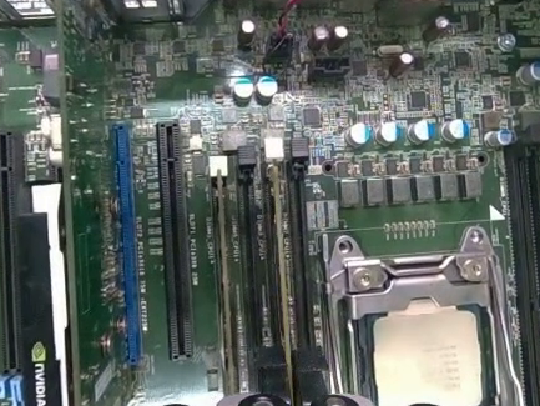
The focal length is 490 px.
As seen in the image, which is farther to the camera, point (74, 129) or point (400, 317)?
point (400, 317)

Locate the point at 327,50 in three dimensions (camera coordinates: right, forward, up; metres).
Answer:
(0.024, 0.201, 0.063)

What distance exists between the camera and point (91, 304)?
137mm

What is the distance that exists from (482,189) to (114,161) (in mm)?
149

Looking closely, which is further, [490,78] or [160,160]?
[490,78]

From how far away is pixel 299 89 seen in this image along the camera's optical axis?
0.201 metres

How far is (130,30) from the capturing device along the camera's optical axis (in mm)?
194

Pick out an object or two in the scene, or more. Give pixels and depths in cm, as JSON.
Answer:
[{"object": "processor socket", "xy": [423, 337], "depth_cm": 19.9}]

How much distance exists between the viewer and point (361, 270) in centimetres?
19.7

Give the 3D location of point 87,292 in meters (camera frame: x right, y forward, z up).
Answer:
(-0.050, 0.134, -0.024)

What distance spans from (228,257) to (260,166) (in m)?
0.038

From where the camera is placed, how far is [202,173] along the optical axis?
0.196 meters

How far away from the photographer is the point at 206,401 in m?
0.196

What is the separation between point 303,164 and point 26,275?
0.103m

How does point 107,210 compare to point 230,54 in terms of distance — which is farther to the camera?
point 230,54

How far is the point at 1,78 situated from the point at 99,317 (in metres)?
0.109

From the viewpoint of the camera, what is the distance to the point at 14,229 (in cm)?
18.6

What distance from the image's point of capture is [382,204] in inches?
8.02
